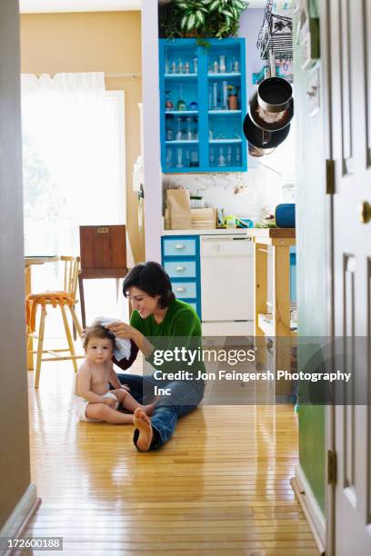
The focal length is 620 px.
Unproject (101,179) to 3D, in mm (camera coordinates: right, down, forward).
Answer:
(-914, -1072, 6727)

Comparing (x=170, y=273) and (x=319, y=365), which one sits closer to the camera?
(x=319, y=365)

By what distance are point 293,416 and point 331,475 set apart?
155cm

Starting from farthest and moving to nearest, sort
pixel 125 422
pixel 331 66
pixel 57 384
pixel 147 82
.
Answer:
pixel 147 82 → pixel 57 384 → pixel 125 422 → pixel 331 66

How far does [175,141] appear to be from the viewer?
226 inches

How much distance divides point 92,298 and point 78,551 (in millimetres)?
5157

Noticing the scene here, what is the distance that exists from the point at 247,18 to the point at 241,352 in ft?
10.6

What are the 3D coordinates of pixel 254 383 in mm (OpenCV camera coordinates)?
(444, 684, 4000)

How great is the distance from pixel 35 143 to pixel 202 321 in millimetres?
2874

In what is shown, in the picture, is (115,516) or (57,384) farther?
(57,384)

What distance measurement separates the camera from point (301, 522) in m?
1.97

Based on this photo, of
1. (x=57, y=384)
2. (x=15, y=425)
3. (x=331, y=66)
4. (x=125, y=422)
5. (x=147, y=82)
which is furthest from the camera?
(x=147, y=82)

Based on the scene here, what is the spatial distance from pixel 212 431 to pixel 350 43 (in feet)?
6.66

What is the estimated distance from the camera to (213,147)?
19.6 ft

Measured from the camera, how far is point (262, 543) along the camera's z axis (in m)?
1.84

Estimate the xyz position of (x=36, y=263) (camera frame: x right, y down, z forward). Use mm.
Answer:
(-979, -99, 4078)

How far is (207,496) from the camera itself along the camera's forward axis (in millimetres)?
2186

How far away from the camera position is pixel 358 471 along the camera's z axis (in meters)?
1.48

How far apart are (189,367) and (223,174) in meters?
3.15

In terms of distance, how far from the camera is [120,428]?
306 centimetres

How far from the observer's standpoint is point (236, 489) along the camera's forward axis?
88.8 inches

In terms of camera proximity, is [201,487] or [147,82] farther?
[147,82]

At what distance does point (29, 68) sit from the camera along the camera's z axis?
6.64 m
